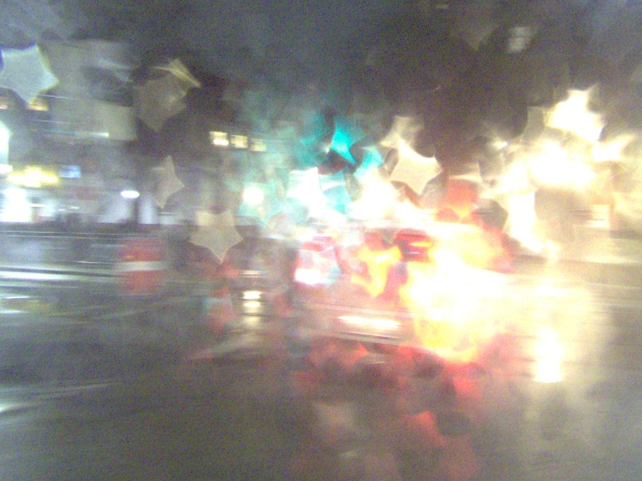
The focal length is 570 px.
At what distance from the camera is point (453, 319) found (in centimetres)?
483

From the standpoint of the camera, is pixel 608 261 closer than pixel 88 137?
No

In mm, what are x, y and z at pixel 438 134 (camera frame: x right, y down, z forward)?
(6985, -6161, 34840)

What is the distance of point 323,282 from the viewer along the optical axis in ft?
16.4

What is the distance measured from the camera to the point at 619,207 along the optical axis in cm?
2394

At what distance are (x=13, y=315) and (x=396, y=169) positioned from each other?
25.6m

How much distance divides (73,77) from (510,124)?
27995mm

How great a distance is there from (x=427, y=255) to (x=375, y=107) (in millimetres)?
22012

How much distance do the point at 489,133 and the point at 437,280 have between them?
22197 mm

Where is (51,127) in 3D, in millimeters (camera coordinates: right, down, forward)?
(-3083, -1242, 6251)

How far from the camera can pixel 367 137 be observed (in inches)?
1244

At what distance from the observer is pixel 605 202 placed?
24.1 meters

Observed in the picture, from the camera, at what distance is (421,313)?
4.67m

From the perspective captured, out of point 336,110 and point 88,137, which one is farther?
point 336,110

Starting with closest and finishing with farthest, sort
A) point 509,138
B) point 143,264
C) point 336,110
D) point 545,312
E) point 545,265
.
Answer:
point 143,264
point 545,312
point 545,265
point 509,138
point 336,110

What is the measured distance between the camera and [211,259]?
24340mm

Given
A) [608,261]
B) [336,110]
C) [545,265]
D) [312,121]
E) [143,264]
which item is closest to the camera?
[143,264]

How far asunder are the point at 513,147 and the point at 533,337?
2392 centimetres

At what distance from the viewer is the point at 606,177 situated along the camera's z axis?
24.1 meters

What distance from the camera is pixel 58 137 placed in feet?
19.9

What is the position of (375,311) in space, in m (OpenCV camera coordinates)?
(0.44, 0.56, 4.79)

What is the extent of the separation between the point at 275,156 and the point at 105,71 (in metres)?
7.33

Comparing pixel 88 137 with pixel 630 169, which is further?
pixel 630 169
